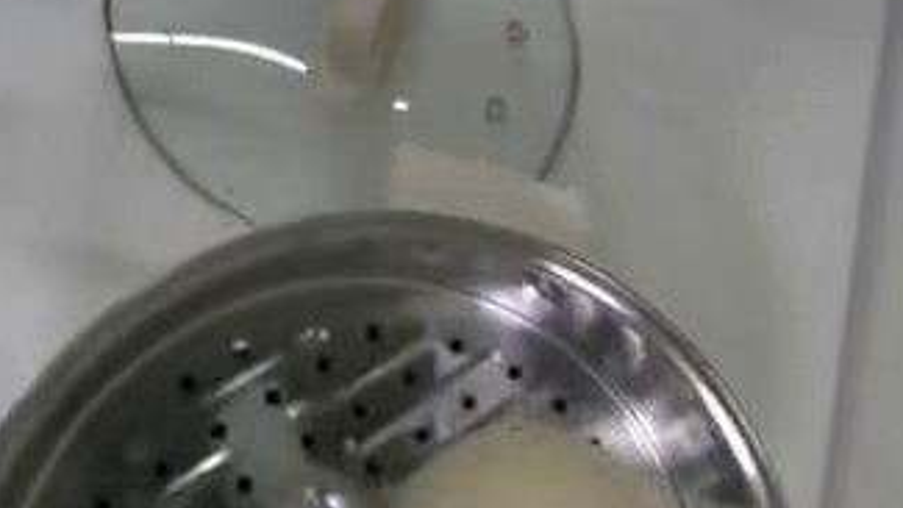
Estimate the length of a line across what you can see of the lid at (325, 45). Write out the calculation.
Physical size ≈ 27.5 cm
Edges: (112, 45), (573, 45)
Apparent size = 573 - 112 = 461 px
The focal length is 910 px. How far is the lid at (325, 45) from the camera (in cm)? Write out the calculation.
Distance from the camera = focal length * physical size / apparent size = 910 * 27.5 / 461 = 54.3 cm
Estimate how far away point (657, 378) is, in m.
0.345
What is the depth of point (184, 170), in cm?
50.4
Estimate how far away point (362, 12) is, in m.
0.475
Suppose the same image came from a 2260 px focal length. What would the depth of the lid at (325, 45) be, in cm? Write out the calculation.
Distance from the camera = focal length * physical size / apparent size = 2260 * 27.5 / 461 = 134.8 cm
